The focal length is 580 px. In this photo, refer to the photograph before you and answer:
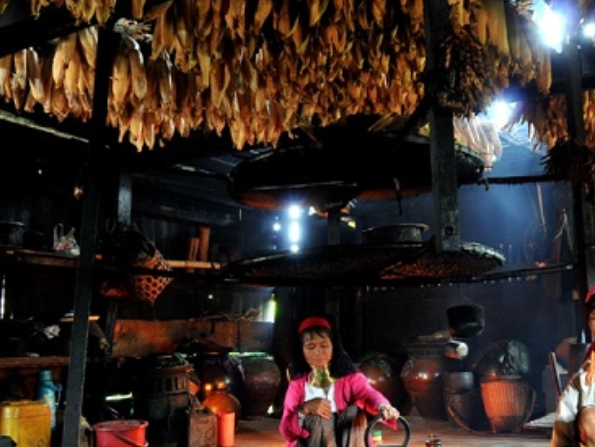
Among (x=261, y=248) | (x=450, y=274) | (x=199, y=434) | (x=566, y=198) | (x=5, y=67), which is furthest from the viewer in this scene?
(x=261, y=248)

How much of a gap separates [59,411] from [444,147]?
5007 mm

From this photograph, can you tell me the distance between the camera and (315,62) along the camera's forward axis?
4.88 metres

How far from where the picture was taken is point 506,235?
1065cm

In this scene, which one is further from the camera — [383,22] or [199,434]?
[199,434]

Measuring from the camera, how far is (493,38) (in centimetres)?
439

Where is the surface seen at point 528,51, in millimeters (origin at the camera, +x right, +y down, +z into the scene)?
(1840, -1354, 4760)

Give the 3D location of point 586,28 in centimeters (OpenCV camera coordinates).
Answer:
(249, -167, 519)

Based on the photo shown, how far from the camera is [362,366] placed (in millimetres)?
9583

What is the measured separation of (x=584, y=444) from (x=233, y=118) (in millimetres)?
4114

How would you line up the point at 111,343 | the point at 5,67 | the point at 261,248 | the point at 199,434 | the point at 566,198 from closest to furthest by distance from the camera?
the point at 5,67, the point at 199,434, the point at 111,343, the point at 566,198, the point at 261,248

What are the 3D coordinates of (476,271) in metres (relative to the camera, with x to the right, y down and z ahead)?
(1.28, 0.35, 4.14)

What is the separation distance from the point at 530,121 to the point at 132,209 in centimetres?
616

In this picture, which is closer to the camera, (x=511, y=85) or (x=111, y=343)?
(x=511, y=85)

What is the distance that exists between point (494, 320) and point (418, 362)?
71.0 inches

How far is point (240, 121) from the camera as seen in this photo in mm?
5793

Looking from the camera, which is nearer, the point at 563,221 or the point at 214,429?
the point at 214,429

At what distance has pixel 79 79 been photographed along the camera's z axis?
5.29 m

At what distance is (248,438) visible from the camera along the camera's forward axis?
7472 mm

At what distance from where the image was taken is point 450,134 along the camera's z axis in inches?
125

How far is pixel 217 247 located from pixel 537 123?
6194 mm

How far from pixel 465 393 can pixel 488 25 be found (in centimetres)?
585

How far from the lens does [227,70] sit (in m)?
5.04
